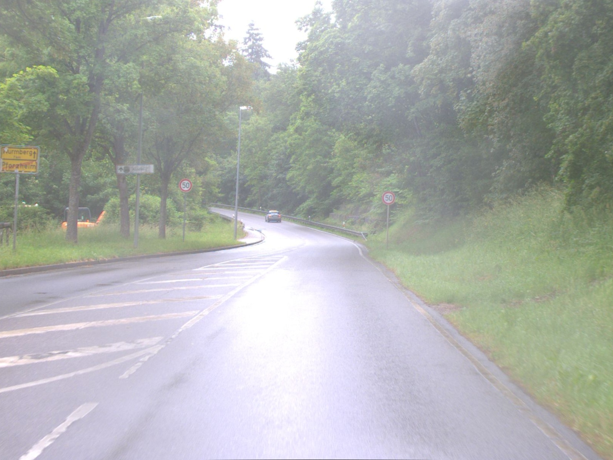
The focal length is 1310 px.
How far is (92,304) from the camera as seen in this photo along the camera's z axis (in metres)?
19.8

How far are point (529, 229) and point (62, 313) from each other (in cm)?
1929

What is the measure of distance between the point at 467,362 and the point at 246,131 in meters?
51.8

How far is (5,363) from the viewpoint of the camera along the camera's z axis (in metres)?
12.5

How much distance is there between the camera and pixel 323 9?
60.6 m

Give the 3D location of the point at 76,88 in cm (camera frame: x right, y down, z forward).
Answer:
(-740, -453, 4229)

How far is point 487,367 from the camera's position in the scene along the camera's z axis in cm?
1284

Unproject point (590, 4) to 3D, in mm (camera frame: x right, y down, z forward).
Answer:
(5474, -4319, 25230)

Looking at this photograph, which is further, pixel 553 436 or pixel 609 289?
pixel 609 289

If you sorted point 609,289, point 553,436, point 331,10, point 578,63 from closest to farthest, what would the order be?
point 553,436 < point 609,289 < point 578,63 < point 331,10

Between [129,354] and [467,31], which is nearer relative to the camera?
[129,354]

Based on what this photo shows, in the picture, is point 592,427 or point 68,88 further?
point 68,88

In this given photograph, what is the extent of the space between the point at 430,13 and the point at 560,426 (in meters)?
47.3

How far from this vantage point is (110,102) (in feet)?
149

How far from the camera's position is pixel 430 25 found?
179 feet

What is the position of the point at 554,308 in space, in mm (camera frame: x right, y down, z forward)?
(3512, 1109, 18566)

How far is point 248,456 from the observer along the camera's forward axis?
26.1 ft

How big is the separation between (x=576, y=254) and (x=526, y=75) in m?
11.1

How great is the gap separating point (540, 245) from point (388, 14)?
35.8 meters

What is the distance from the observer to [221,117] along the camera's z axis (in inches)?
2171

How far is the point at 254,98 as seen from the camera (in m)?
64.6

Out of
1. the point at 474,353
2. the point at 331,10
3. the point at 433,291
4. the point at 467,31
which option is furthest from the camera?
the point at 331,10

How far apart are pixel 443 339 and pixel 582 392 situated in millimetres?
5324
